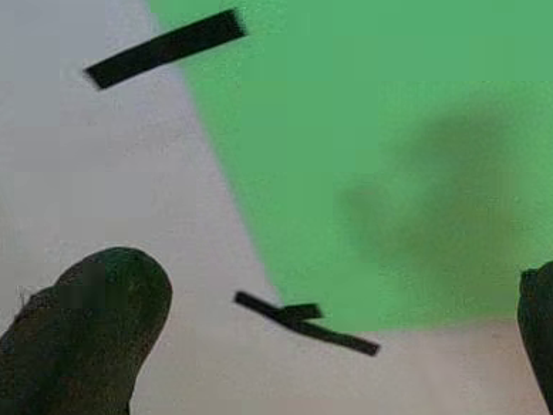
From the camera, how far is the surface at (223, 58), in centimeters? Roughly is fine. 35 centimeters or so.
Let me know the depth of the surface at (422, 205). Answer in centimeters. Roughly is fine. 37 centimeters.
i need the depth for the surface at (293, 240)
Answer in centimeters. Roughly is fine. It's about 41 centimeters away.
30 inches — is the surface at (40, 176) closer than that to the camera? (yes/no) Yes
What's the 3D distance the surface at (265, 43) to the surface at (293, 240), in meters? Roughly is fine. About 0.14 meters.
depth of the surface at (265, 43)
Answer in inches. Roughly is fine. Roughly 13 inches from the viewpoint.
